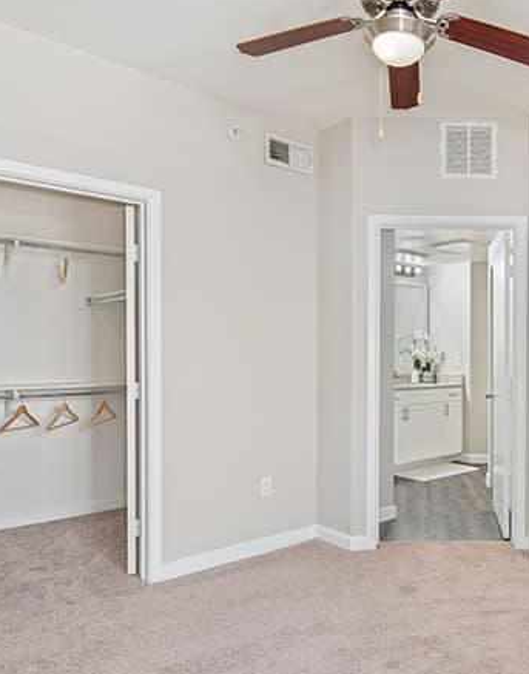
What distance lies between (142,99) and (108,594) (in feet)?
8.46

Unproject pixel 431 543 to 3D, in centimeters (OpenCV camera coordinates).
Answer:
(109, 135, 410)

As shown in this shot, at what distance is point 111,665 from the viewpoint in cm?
247

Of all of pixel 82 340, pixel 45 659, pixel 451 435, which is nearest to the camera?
pixel 45 659

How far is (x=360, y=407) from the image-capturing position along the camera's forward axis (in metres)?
3.96

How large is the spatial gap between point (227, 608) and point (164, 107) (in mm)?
2614

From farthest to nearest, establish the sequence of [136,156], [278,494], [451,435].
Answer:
[451,435] → [278,494] → [136,156]

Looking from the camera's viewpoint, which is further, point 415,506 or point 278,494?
point 415,506

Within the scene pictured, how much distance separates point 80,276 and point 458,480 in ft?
13.2

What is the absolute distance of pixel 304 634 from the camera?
275 cm

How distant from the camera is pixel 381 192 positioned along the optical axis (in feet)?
13.1

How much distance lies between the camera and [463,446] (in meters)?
7.14

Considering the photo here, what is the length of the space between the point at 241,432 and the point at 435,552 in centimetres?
144

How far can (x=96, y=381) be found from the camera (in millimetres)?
4863

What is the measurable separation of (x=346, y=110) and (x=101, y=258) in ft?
7.22

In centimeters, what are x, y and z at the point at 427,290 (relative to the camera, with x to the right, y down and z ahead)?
(201, -57, 783)

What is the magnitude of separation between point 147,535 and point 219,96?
8.13 ft

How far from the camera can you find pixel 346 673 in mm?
2427

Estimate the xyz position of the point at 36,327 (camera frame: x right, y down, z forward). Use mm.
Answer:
(-1680, -67, 4584)

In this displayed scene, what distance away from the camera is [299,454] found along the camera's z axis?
407 centimetres

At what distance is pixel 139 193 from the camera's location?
3.30 m

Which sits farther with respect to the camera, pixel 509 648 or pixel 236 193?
pixel 236 193

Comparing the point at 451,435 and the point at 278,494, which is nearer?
the point at 278,494
